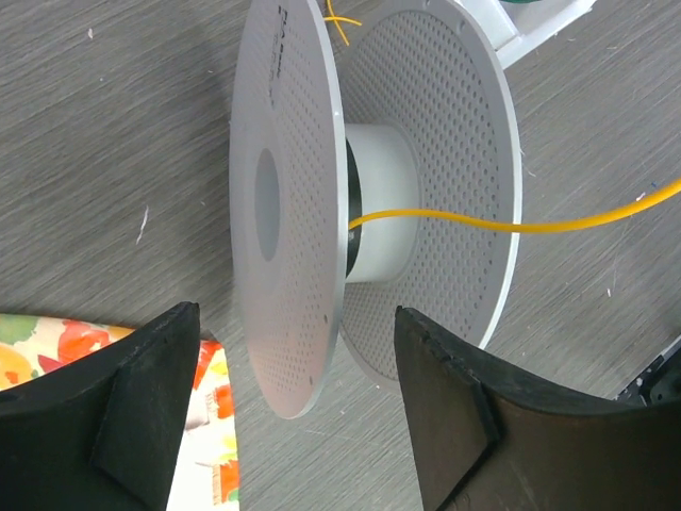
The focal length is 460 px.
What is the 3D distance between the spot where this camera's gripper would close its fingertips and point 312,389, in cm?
3.2

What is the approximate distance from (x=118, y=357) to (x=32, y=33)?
26.9 centimetres

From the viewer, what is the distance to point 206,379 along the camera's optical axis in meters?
0.312

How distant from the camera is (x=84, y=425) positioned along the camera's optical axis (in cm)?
6.7

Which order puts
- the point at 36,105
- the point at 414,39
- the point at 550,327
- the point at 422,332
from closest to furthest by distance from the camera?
the point at 422,332, the point at 414,39, the point at 36,105, the point at 550,327

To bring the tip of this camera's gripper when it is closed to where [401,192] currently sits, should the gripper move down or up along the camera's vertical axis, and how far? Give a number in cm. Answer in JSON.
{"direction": "up", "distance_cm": 4.6}

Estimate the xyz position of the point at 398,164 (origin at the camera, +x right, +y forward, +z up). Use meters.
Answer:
(0.025, 0.205, 0.040)

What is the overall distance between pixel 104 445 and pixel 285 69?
0.135 meters

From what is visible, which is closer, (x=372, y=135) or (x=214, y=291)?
(x=372, y=135)

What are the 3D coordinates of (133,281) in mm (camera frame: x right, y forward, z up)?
(-137, 293, -17)

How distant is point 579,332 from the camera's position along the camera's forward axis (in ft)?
1.468

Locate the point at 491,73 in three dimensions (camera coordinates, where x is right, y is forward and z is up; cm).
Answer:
(5.2, 16.4, 6.3)

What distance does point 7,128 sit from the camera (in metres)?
0.260

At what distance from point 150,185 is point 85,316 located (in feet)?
0.311

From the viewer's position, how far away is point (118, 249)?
11.35 inches

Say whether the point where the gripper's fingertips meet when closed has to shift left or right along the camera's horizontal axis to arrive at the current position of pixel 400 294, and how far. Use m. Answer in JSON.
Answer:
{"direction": "right", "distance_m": 0.042}

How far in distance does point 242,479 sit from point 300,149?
27.2 centimetres

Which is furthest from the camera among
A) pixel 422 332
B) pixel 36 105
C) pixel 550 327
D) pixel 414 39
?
pixel 550 327

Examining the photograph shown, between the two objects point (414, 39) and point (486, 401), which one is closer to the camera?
point (486, 401)

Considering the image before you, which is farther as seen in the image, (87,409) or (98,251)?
(98,251)

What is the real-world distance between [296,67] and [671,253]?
1.592 feet

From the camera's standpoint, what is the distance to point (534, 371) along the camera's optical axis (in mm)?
430

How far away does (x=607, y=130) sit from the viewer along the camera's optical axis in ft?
1.458

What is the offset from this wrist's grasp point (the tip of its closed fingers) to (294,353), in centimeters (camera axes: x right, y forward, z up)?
(-0.3, 2.9, -1.9)

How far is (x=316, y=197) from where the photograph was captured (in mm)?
147

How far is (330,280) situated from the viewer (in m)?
0.144

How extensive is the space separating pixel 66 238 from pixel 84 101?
0.087m
